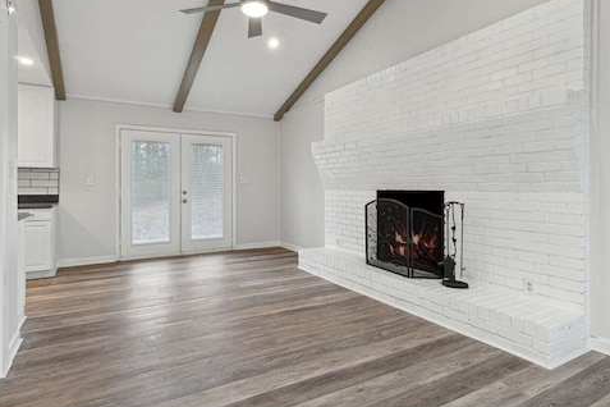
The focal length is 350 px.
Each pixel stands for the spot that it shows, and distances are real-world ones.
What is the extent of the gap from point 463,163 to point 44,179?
5.45m

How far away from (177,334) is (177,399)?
898 millimetres

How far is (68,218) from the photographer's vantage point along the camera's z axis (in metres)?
5.13

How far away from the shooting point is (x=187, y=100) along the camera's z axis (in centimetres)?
576

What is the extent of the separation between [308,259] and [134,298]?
2241 millimetres

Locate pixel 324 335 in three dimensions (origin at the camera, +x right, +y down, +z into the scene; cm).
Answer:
(14, 105, 281)

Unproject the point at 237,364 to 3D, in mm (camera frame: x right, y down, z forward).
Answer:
(-464, 1079, 2341)

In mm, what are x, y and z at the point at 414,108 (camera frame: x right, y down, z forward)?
(1189, -1045, 3912)

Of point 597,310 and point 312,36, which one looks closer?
point 597,310

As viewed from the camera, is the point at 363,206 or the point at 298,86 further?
the point at 298,86

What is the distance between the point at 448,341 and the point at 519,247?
102cm

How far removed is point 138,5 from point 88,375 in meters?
3.72

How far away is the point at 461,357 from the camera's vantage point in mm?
2509

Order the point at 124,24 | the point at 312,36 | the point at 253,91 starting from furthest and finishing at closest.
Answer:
1. the point at 253,91
2. the point at 312,36
3. the point at 124,24

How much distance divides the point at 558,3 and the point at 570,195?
1435 mm

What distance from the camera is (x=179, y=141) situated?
594 cm

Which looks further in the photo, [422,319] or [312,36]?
[312,36]

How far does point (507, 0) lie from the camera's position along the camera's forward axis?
315 centimetres

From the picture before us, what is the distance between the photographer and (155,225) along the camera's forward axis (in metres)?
5.81

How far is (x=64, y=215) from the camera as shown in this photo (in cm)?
511

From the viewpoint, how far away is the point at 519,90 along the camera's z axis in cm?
298

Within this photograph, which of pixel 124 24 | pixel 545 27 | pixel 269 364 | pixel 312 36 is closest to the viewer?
pixel 269 364

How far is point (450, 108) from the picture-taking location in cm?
354
